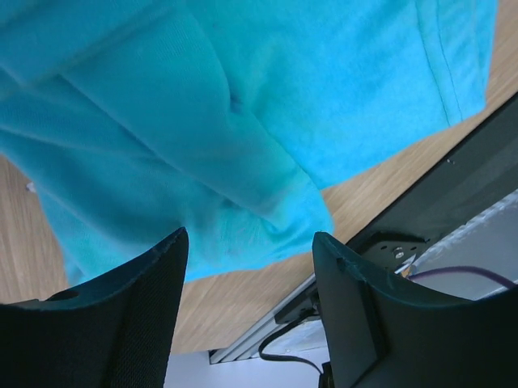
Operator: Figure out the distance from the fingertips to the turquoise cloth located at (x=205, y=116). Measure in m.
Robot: 0.063m
